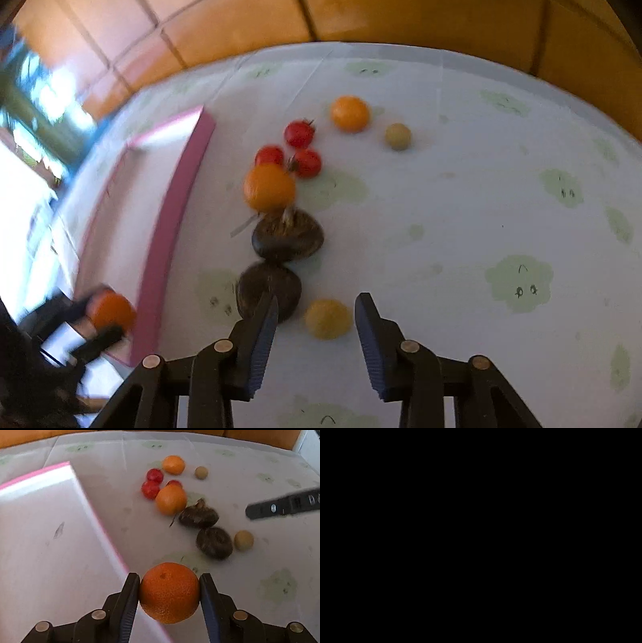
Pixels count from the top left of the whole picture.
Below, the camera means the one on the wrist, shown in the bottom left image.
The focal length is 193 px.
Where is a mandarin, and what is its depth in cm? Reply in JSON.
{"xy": [173, 464], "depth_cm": 31.7}
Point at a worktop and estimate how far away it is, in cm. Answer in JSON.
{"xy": [279, 538], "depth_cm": 26.5}
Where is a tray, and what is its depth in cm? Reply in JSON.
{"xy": [23, 547], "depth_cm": 17.7}
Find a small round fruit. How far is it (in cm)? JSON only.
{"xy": [201, 472], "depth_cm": 33.0}
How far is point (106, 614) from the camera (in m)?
0.074
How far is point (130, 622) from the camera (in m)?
0.083
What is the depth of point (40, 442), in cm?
36.5
